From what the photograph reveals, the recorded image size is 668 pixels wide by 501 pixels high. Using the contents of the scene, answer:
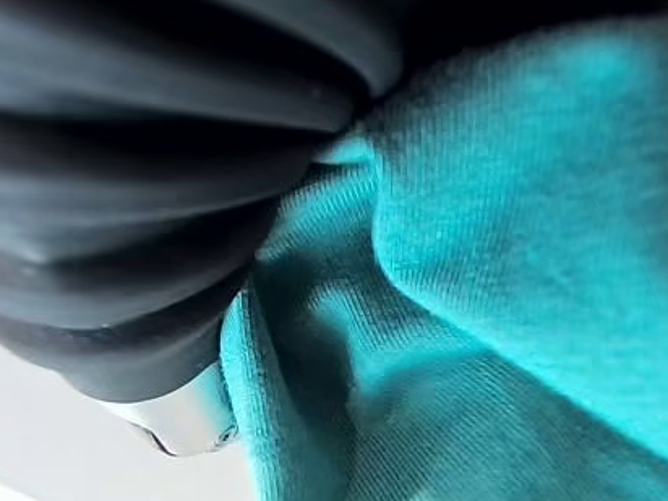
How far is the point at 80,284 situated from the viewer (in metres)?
0.078

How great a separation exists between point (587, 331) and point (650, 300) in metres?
0.012

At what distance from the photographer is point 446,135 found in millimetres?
71

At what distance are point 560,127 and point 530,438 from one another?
5.1cm

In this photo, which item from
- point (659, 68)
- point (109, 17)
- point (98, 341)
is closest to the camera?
point (109, 17)

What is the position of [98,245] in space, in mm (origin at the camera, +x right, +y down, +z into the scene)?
(-35, 0, 75)

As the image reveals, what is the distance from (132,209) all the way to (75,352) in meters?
0.037

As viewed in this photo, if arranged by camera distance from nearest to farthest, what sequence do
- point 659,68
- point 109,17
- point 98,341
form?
1. point 109,17
2. point 659,68
3. point 98,341

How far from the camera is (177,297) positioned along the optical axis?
8.5 centimetres

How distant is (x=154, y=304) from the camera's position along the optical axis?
84mm

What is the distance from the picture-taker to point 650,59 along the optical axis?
6.3 centimetres

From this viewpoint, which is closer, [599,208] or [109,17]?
[109,17]

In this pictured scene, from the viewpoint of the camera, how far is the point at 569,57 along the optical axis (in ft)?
0.207

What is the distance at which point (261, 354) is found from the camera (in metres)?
0.082

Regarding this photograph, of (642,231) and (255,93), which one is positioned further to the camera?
(642,231)

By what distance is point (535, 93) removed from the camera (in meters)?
0.067

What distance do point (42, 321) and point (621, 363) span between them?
0.100m

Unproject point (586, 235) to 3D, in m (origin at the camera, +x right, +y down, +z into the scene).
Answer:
(0.042, -0.002, 0.078)

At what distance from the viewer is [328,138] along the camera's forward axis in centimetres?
7.4

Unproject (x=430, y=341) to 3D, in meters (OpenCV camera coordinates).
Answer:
(0.016, 0.015, 0.080)

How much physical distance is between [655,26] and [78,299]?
90mm

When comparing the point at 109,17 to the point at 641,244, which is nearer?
the point at 109,17
